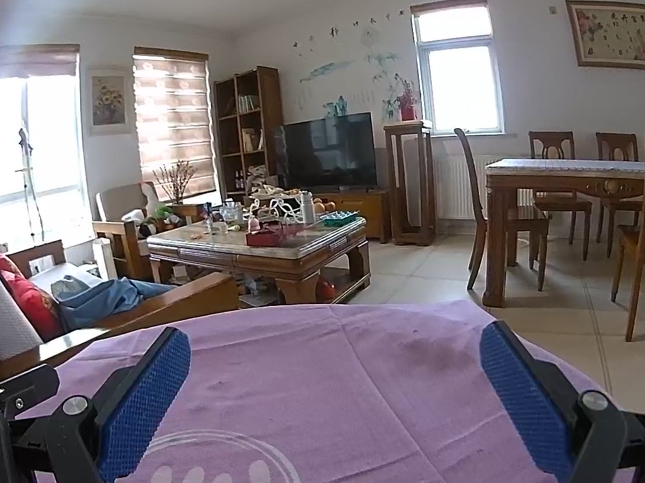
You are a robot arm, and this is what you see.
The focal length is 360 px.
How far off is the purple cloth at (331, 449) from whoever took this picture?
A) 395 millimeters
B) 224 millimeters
B) 224 millimeters
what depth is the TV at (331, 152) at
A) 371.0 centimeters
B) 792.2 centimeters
A) 371.0 centimeters
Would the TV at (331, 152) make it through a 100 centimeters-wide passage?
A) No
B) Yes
B) Yes
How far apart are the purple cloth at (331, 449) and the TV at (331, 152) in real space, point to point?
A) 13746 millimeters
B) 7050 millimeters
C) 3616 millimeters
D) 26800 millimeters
C) 3616 millimeters
